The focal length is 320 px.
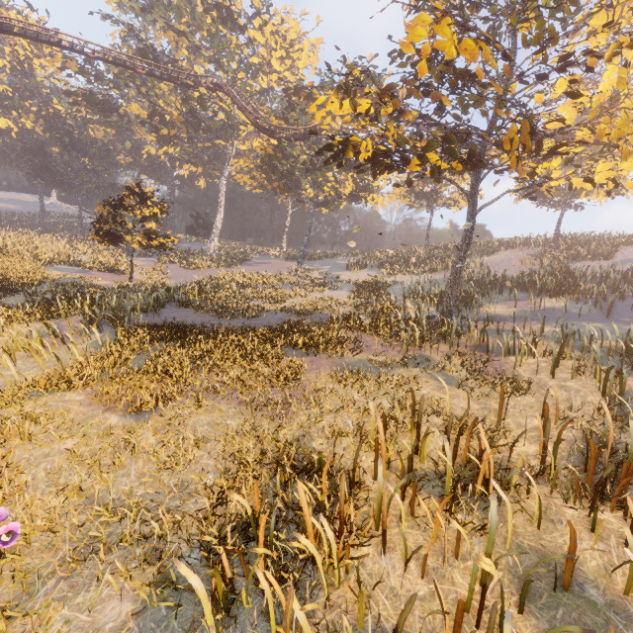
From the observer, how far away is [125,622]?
372 centimetres

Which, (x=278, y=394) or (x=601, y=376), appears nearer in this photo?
(x=278, y=394)

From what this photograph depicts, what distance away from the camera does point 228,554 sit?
4.41m

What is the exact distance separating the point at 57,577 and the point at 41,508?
1.37 meters

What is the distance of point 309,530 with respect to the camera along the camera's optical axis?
404 centimetres

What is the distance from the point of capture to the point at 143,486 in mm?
5773

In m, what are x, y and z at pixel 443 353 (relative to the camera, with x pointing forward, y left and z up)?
(11.01, -4.42, -1.29)

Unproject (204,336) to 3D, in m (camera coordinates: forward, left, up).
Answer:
(12.10, 4.29, -0.78)

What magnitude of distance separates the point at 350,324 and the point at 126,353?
28.1 feet

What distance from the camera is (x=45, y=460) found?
611cm

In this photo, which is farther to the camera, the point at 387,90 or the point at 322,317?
the point at 322,317

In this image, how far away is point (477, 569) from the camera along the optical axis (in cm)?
348

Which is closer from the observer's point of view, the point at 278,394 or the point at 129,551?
the point at 129,551

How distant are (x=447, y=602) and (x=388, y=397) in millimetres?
4939

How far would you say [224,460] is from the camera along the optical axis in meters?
6.26

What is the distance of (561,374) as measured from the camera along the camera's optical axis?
9492 mm

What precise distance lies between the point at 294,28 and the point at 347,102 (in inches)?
1961

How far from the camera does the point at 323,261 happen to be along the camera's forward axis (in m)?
43.5

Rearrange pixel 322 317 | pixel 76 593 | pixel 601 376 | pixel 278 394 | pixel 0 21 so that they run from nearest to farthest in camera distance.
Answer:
pixel 76 593 < pixel 278 394 < pixel 601 376 < pixel 322 317 < pixel 0 21

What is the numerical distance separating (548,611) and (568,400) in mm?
6054

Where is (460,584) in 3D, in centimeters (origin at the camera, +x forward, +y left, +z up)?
(391, -178, -330)

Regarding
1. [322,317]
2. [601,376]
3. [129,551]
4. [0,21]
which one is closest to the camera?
[129,551]

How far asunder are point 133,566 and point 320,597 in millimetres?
2653
